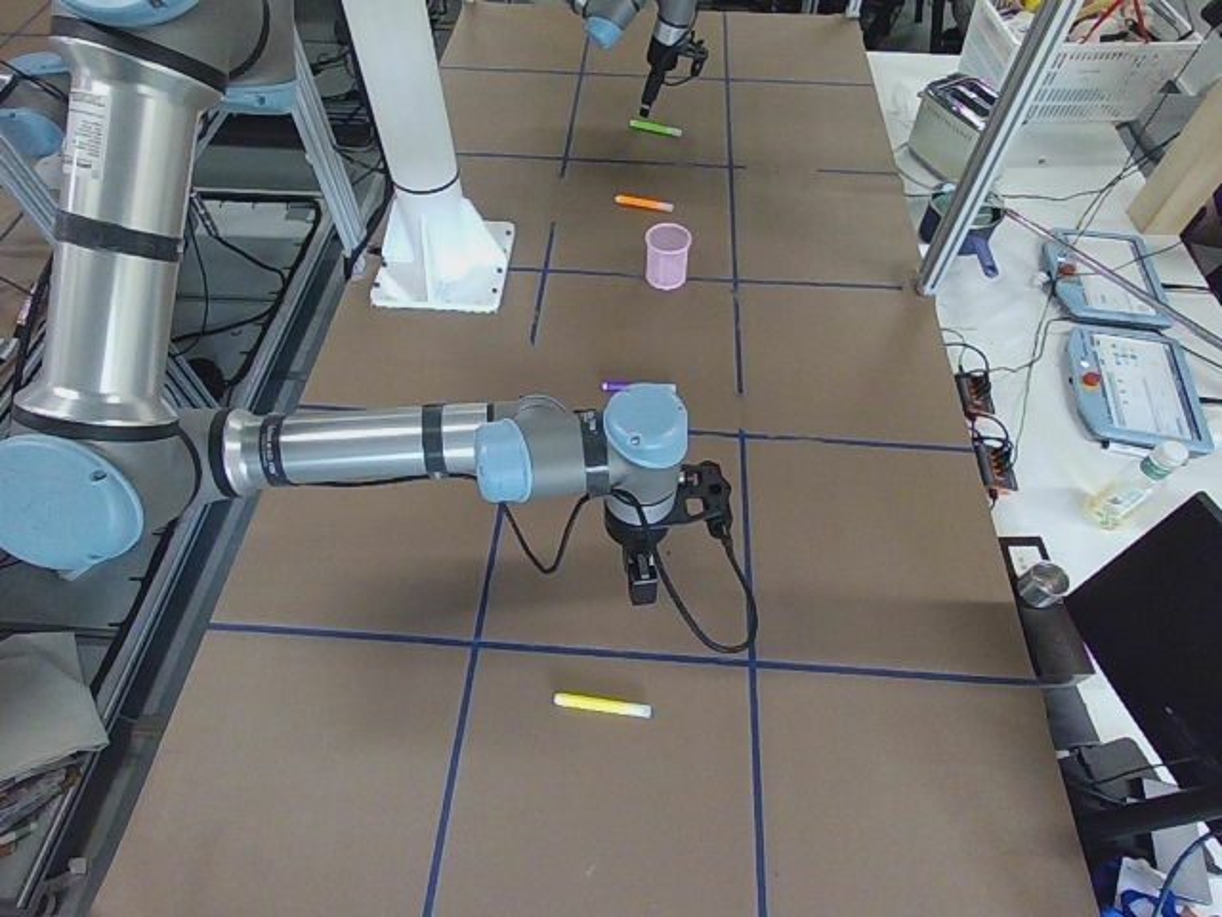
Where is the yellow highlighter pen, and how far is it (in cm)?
(573, 702), 97.1 cm
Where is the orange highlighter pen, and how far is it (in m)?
(623, 199), 1.614 m
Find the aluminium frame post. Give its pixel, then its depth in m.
(1005, 123), 1.130 m
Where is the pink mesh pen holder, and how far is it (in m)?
(667, 256), 1.383 m
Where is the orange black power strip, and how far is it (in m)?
(995, 457), 1.290 m
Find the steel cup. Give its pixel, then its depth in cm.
(1045, 583), 110.0 cm
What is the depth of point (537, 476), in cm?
62.7
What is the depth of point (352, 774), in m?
0.924
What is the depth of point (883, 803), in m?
0.906
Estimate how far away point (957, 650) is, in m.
1.020
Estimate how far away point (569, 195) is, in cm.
163.5
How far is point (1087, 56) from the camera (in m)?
1.825
